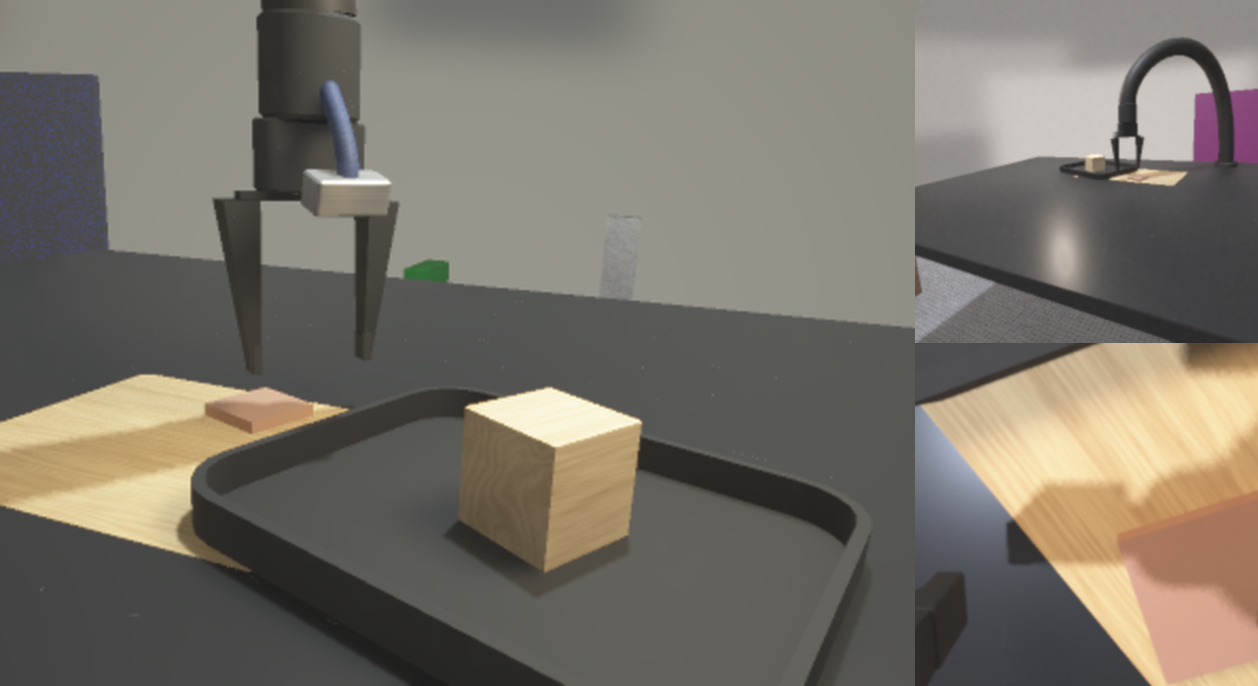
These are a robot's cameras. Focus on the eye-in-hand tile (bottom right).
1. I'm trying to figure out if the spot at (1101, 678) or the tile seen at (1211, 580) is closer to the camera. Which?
tile seen at (1211, 580)
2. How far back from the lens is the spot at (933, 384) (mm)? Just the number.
127
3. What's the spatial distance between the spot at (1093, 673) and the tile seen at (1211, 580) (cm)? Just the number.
5.8
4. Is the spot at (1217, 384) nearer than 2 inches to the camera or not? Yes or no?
No.
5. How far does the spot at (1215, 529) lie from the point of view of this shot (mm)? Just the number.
149
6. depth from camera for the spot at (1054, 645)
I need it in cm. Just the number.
17.5
